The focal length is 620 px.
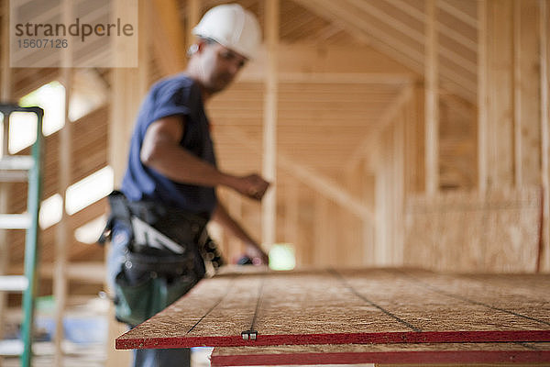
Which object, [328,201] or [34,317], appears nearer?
[34,317]

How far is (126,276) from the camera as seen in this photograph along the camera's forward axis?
2215mm

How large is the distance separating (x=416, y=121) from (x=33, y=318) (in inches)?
210

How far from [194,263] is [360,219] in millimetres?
8312

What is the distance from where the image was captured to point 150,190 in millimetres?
2264

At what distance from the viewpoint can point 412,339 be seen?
1.05m

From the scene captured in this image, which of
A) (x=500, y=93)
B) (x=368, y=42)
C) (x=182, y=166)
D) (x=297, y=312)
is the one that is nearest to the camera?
(x=297, y=312)

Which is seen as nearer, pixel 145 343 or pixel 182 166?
pixel 145 343

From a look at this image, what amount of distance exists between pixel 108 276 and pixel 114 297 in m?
0.10

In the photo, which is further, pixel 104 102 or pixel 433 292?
pixel 104 102

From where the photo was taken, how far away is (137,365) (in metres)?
2.09

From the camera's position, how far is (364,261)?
1014 cm

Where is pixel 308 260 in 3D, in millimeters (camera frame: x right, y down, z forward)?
(758, 1734, 14031)

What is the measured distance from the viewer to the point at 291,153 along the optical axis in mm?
9977

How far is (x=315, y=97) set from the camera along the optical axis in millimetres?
7801

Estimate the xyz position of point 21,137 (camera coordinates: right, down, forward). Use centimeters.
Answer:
(-390, -71, 954)

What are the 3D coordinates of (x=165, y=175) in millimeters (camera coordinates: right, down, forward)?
(-371, -26, 2098)

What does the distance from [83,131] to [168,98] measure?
6195 mm

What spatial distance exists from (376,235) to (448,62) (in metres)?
3.28

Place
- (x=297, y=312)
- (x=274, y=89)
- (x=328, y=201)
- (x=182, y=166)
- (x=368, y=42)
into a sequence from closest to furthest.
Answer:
(x=297, y=312) → (x=182, y=166) → (x=274, y=89) → (x=368, y=42) → (x=328, y=201)

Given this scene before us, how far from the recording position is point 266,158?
18.1ft

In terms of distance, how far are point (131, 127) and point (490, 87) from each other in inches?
86.5

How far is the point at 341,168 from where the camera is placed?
38.2ft
